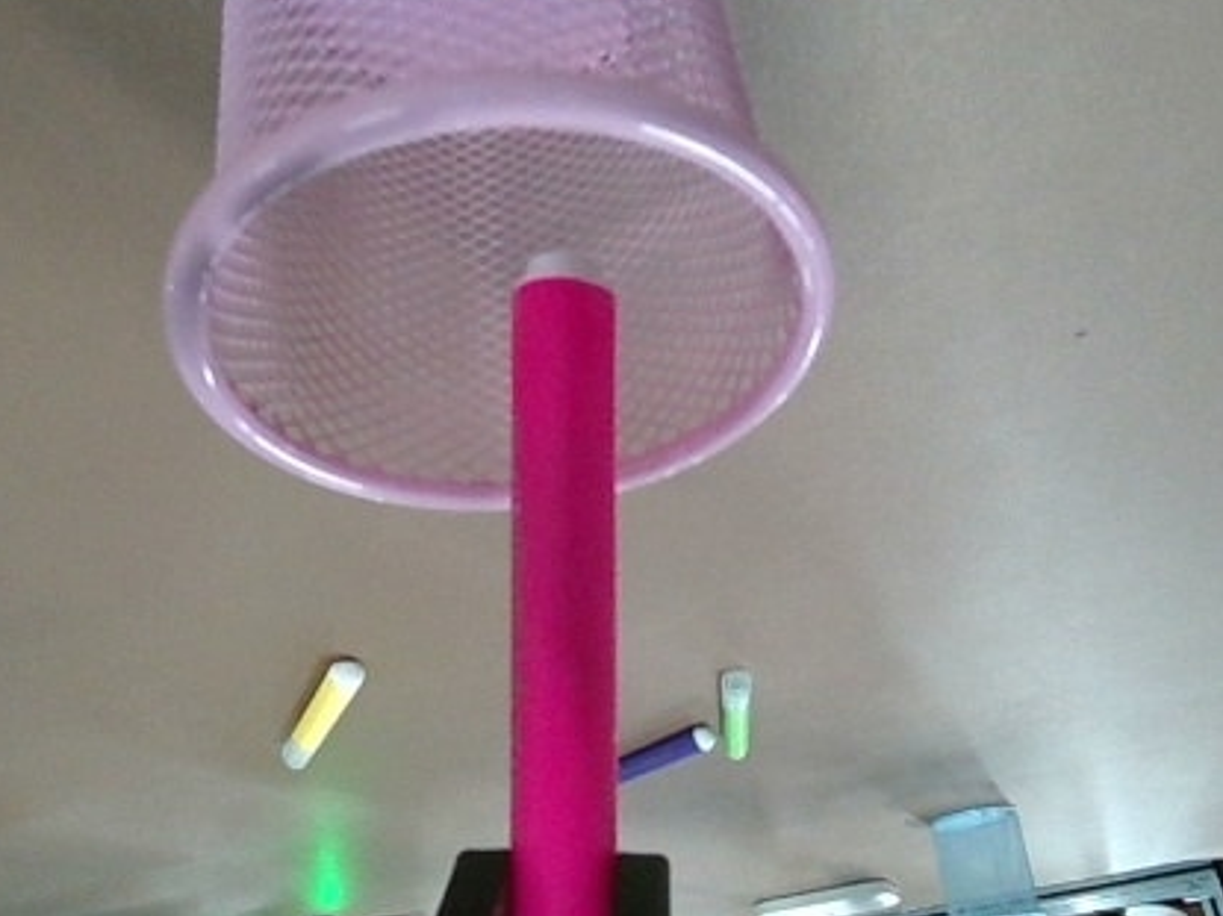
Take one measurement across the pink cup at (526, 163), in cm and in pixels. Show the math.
Actual size ≈ 6.4 cm
Opposite edges: (216, 163), (773, 163)
Size in the image = 773 - 216 = 557 px
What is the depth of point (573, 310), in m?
0.155
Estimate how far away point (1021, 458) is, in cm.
41.9
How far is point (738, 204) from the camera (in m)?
0.182
